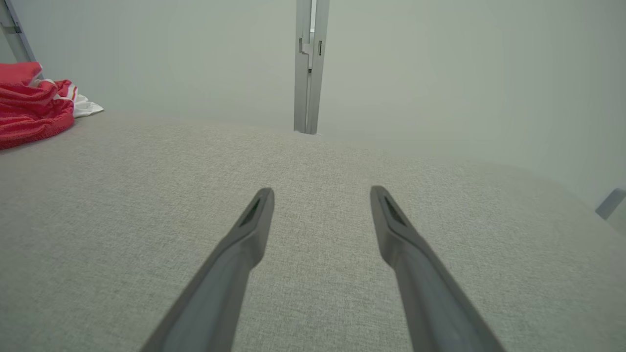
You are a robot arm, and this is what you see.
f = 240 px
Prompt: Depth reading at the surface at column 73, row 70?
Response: 81.3 cm

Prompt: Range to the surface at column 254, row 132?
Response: 42.9 cm

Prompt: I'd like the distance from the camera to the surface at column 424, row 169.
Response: 36.9 cm

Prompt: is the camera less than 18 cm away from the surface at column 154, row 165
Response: no

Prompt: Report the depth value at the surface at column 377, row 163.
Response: 36.9 cm

